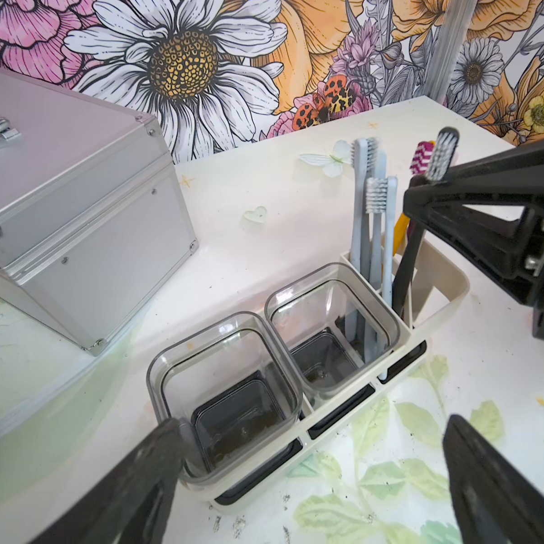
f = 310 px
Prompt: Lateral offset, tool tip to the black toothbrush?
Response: 6.4 cm to the right.

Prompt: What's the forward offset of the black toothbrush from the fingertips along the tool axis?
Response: 9.7 cm.

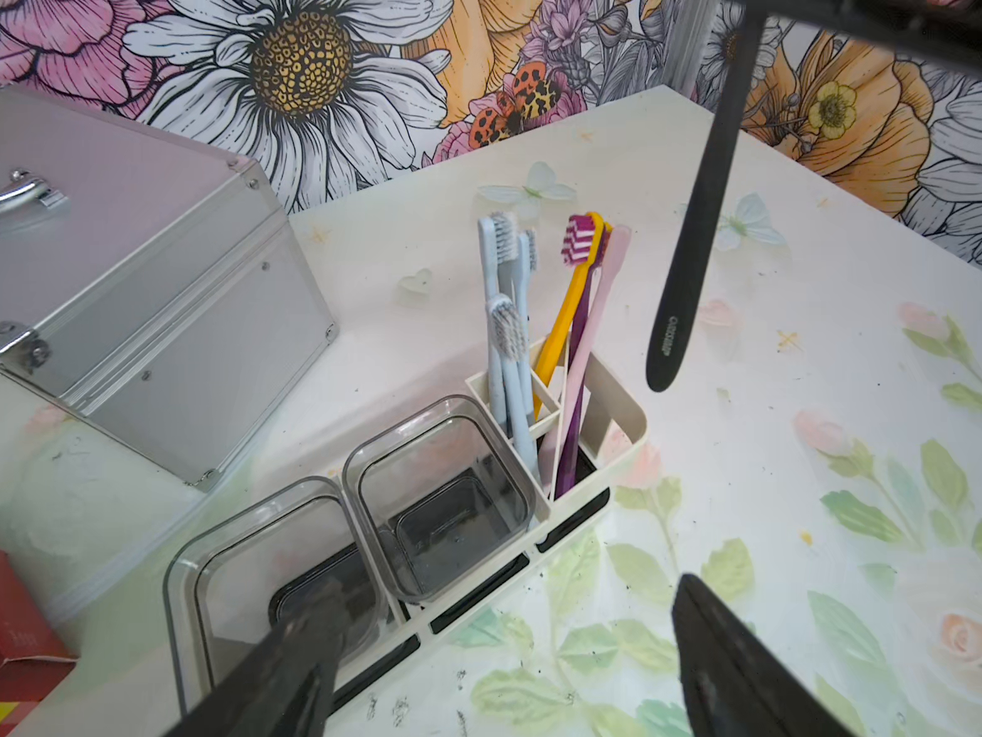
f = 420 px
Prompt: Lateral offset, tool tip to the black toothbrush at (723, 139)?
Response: 6.5 cm to the right.

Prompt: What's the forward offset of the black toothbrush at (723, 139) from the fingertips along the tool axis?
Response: 8.4 cm.

